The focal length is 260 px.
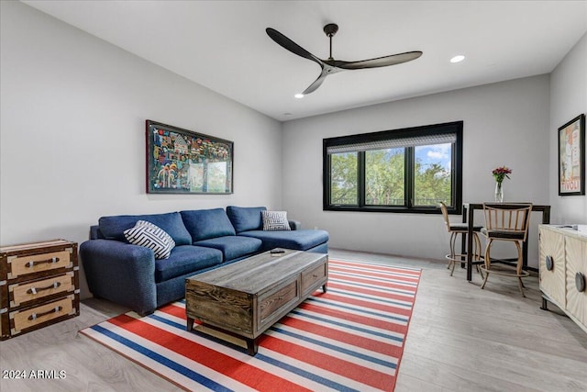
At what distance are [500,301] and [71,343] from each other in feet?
12.0

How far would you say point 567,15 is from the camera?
229cm

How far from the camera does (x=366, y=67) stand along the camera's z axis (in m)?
2.44

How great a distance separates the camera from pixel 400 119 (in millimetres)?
4418

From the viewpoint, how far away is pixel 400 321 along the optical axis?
7.01ft

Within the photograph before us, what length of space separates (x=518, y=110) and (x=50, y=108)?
5511mm

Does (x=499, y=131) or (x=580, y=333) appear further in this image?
(x=499, y=131)

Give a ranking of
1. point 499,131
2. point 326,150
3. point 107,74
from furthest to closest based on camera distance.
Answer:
point 326,150 → point 499,131 → point 107,74

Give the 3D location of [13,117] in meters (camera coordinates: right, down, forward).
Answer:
(-2.34, -0.66, 2.16)

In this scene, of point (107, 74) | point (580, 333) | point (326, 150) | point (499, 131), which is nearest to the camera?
point (580, 333)

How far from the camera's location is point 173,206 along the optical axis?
3.49 meters

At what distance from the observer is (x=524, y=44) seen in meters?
2.76

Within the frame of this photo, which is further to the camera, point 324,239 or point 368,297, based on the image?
point 324,239

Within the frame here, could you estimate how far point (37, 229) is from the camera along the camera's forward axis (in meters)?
2.28

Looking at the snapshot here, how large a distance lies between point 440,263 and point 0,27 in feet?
18.1

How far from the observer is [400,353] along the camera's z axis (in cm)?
170

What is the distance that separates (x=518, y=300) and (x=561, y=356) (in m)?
1.01

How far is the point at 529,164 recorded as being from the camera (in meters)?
3.56

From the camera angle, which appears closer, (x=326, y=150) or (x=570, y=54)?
(x=570, y=54)

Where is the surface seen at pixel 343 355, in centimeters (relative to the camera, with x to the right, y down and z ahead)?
(32, 103, 167)

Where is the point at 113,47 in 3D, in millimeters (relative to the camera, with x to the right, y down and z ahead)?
(-1956, -1612, 2807)

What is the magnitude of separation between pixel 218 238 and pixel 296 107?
2.77 metres

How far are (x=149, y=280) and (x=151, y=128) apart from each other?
1.89 metres
